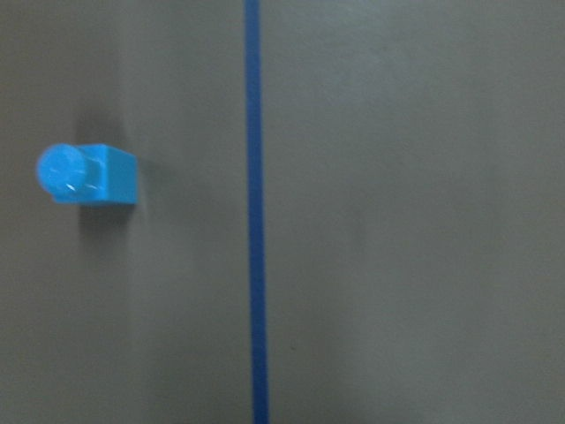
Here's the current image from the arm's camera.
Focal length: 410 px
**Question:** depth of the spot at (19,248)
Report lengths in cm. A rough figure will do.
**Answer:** 27 centimetres.

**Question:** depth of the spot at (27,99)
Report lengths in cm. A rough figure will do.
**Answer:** 27 centimetres.

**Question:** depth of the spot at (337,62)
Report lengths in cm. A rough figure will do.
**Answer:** 25 centimetres.

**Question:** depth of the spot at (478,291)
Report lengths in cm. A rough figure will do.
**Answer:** 24 centimetres.

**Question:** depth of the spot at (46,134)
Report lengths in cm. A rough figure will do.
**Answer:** 27 centimetres.

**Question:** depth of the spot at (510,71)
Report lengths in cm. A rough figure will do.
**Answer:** 24 centimetres.

